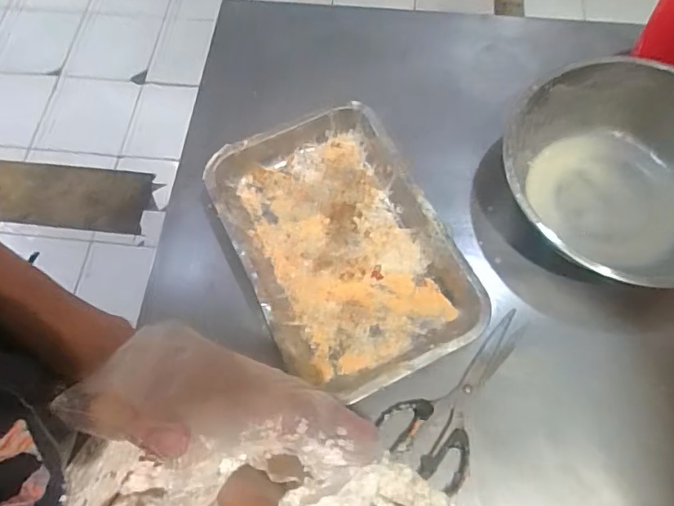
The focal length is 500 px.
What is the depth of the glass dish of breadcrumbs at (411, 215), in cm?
52.8
